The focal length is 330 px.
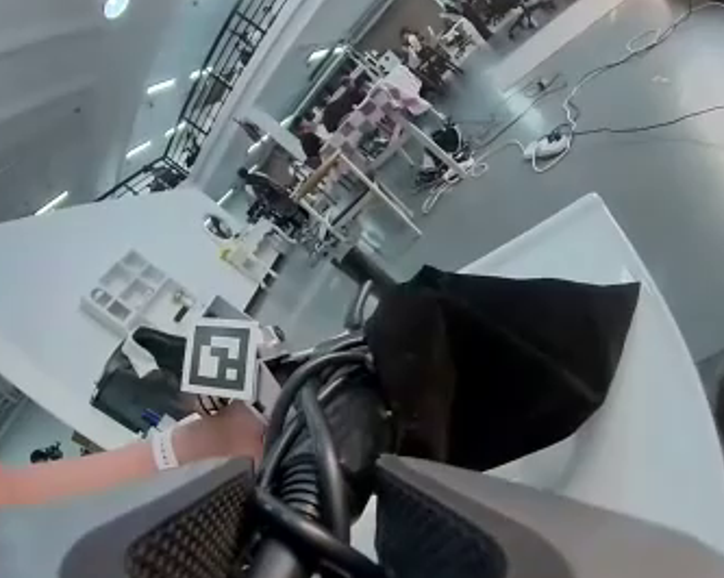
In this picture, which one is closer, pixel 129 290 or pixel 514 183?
pixel 514 183

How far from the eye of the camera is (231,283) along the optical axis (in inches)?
185.32

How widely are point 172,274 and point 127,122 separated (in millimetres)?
5346

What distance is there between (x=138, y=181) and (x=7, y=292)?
469.8 centimetres

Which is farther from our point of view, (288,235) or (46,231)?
(288,235)

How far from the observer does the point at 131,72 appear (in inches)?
205.39

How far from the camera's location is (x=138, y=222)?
4.057 m

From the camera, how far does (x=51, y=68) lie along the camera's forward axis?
3.585 meters

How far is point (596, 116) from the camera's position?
50.36 inches

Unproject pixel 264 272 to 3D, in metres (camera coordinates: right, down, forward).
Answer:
(-1.567, -0.268, 5.125)

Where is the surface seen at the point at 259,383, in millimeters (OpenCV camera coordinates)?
(-86, 81, 265)

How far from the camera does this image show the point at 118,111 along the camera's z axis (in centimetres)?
579.2

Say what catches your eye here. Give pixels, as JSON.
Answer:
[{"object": "bag", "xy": [522, 337]}]

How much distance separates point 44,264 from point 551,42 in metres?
5.637

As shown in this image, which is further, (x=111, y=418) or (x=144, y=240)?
(x=144, y=240)

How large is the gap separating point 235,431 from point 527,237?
1.367ft

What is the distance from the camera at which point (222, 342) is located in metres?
0.270

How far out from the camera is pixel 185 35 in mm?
5339
